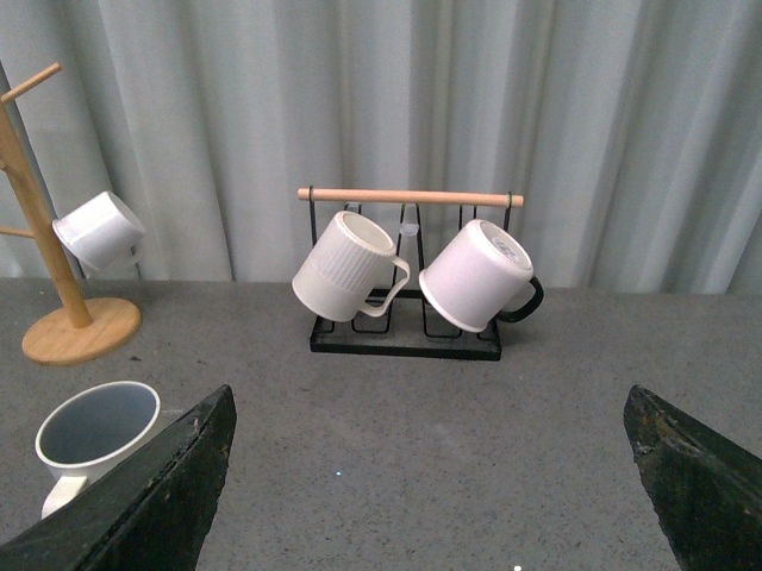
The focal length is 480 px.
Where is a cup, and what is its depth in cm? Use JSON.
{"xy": [353, 252], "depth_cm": 47.7}
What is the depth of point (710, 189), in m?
0.636
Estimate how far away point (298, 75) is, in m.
0.554
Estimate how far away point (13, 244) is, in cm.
69.5
